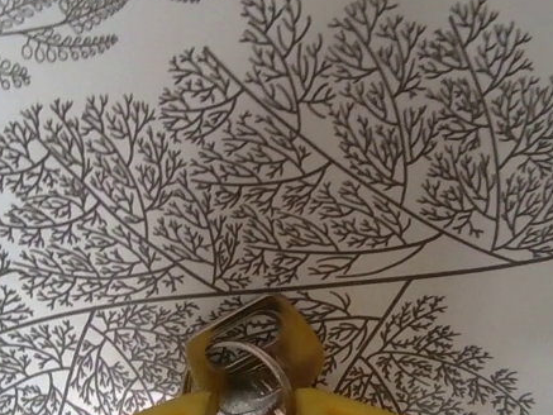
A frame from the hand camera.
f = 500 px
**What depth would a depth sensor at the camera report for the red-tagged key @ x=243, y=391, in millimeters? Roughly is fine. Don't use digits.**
ninety-eight millimetres

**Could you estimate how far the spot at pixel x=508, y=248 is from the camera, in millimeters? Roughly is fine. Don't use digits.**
eighty-nine millimetres

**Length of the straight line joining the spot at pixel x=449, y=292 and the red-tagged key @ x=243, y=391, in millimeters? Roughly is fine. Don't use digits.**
forty-four millimetres

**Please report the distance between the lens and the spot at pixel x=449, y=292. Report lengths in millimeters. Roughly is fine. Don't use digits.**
ninety-two millimetres

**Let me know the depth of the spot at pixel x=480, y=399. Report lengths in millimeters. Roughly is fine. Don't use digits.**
ninety-five millimetres

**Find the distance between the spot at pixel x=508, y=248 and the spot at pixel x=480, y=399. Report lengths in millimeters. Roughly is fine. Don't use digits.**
thirty millimetres

